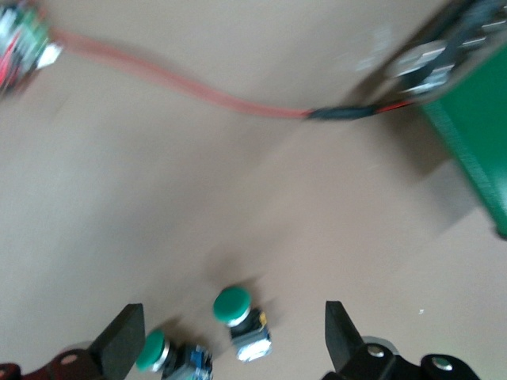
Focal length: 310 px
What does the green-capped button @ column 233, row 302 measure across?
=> 3.9 cm
